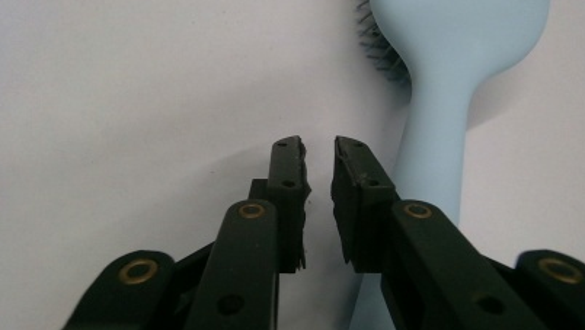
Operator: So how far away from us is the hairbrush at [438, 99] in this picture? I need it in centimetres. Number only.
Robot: 10.8
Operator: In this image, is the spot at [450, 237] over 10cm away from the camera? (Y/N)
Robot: N
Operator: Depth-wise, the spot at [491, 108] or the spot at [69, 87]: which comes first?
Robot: spot at [69, 87]
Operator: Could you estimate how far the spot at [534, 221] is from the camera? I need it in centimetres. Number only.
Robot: 13.1
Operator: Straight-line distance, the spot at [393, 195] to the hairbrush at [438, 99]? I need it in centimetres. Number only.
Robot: 5.0
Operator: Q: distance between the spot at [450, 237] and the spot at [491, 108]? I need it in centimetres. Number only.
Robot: 10.8
